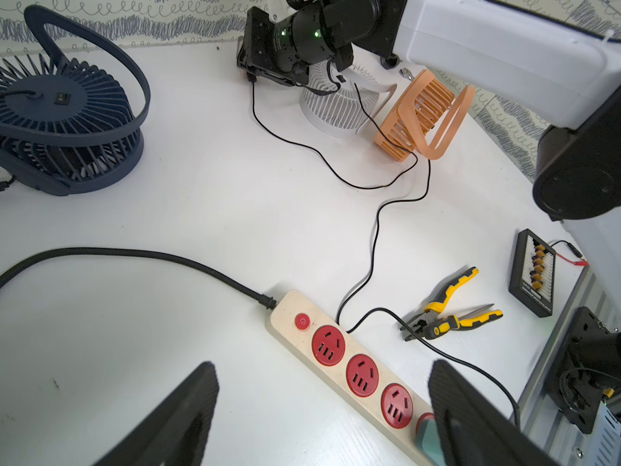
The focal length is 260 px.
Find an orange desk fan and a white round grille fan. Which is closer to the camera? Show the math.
Orange desk fan: pixel (425, 101), depth ≈ 39.1 cm
White round grille fan: pixel (335, 113), depth ≈ 43.3 cm
Compare the depths: 39.1 < 43.3
Closer to the camera: orange desk fan
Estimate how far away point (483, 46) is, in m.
0.228
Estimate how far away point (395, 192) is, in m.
0.450
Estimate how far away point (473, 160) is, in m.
0.576
